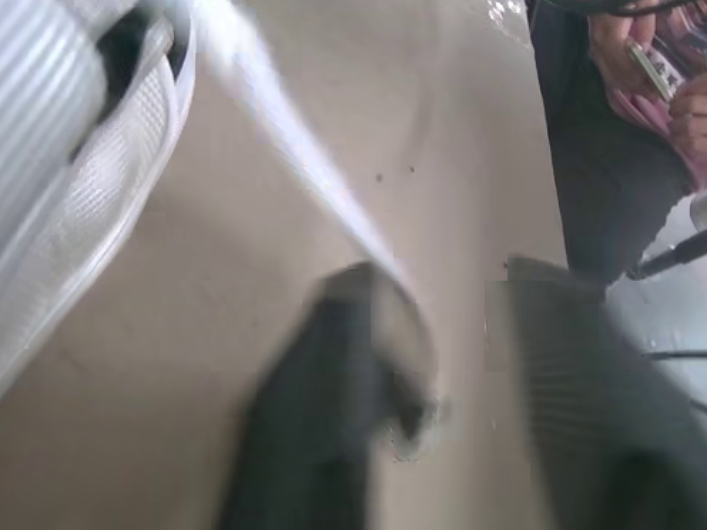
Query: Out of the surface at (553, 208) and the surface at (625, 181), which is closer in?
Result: the surface at (553, 208)
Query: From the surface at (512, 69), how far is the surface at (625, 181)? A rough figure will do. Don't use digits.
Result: five hundred eighty-nine millimetres
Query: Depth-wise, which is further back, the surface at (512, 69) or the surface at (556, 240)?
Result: the surface at (512, 69)
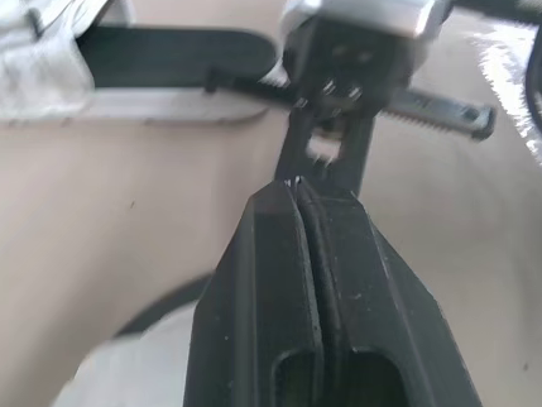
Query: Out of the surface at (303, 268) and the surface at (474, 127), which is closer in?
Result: the surface at (303, 268)
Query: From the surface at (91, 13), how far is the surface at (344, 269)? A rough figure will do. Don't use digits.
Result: two hundred ninety-nine millimetres
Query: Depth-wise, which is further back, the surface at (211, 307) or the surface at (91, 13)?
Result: the surface at (91, 13)
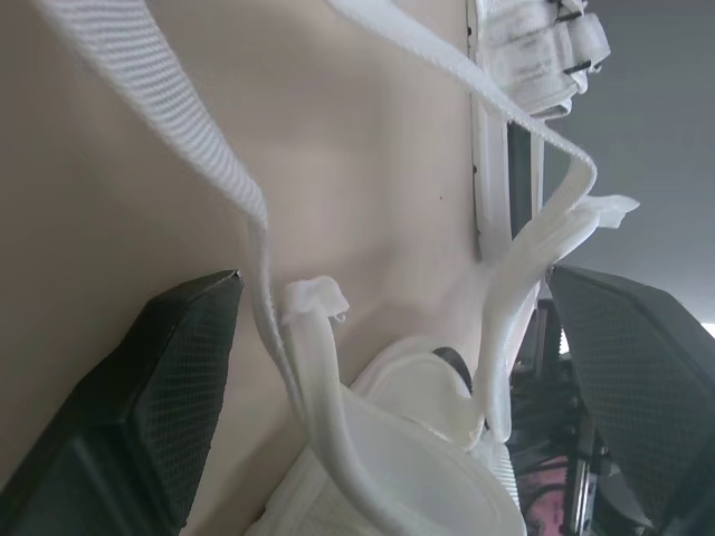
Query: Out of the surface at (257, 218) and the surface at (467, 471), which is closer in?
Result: the surface at (257, 218)
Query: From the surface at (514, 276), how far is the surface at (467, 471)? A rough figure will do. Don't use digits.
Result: fifty-one millimetres
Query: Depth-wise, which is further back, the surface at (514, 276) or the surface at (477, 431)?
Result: the surface at (477, 431)
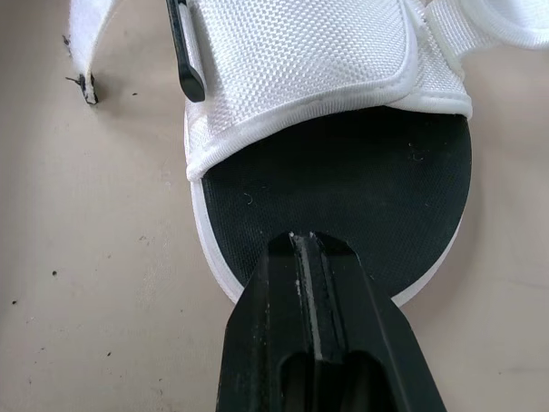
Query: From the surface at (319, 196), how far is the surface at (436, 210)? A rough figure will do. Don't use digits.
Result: thirty-nine millimetres
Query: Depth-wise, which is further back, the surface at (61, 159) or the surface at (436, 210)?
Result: the surface at (61, 159)
